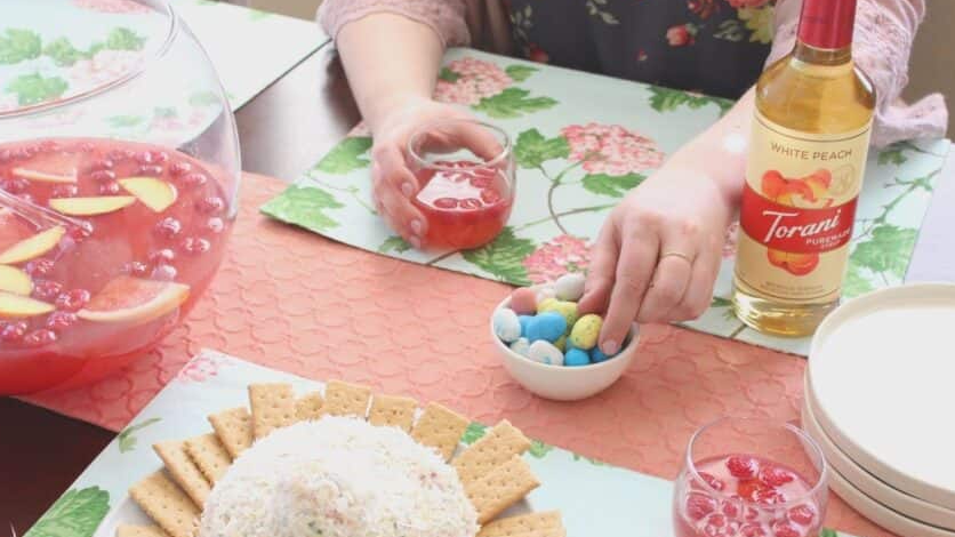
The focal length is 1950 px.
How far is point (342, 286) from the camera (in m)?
1.294
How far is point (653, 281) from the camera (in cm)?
120.2
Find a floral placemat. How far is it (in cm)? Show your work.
Location: (595, 176)
Edge pixels: (267, 205), (927, 205)
Apparent size = 927 - 267 = 660 px
Actual size ≈ 47.5 cm
Distance from the camera = focal length × actual size / apparent size = 1950 × 47.5 / 660 = 140.3 cm
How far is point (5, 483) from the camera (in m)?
1.113
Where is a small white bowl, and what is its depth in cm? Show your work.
Location: (564, 375)
Edge pixels: (503, 365), (623, 373)
Apparent size = √((623 - 503)² + (373 - 365)²) = 120 px
Actual size ≈ 7.2 cm
Distance from the camera = focal length × actual size / apparent size = 1950 × 7.2 / 120 = 117.0 cm
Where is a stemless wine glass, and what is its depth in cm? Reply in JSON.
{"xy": [749, 503], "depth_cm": 101.6}
